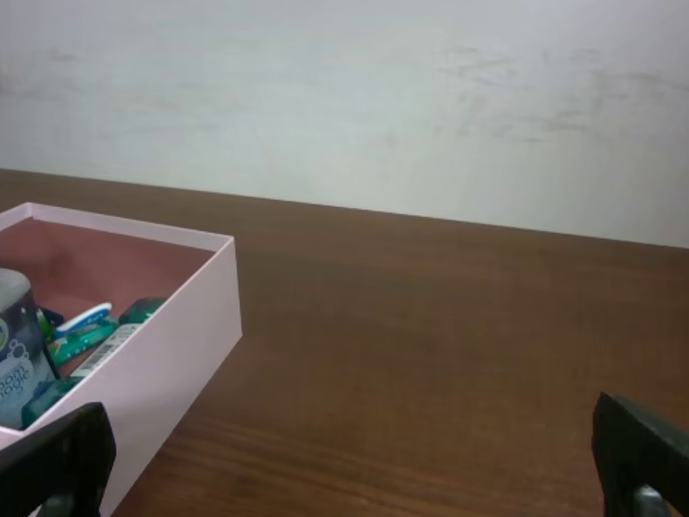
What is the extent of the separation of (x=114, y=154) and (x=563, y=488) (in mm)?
682

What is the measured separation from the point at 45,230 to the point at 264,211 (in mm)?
270

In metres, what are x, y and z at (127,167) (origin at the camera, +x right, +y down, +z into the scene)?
(-0.324, -0.136, 0.684)

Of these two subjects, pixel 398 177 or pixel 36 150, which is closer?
pixel 398 177

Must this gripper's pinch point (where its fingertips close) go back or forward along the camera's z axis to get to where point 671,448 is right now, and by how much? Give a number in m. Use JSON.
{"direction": "back", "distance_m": 0.022}

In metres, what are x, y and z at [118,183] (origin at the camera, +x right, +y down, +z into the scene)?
(-0.333, -0.111, 0.676)

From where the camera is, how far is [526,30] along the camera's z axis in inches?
19.76

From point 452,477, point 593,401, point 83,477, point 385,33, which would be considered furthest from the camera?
point 385,33

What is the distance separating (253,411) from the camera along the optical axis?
31.9cm

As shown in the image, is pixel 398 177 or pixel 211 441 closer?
pixel 211 441

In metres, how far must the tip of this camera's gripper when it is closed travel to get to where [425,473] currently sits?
0.219

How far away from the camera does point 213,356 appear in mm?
343

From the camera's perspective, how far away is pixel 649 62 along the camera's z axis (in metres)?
0.494

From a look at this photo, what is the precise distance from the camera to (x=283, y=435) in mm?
302

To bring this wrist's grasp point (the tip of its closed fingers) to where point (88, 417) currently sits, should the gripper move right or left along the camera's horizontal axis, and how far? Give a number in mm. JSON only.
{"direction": "left", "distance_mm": 46}

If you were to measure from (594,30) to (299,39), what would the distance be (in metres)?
0.324

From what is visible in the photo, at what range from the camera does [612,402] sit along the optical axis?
0.090 meters

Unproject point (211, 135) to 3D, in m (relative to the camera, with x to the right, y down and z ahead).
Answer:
(-0.182, -0.168, 0.633)

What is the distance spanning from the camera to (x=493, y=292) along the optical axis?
468 mm

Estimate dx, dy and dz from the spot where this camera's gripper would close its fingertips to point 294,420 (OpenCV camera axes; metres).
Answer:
(-0.031, 0.074, 0.219)

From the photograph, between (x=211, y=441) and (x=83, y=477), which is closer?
(x=83, y=477)

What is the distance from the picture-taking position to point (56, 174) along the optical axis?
2.271 feet

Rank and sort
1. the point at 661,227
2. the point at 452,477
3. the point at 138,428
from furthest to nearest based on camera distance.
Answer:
the point at 661,227
the point at 452,477
the point at 138,428

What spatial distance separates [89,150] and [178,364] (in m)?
0.526

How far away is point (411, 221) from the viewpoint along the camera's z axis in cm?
60.6

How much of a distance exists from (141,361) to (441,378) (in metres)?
0.215
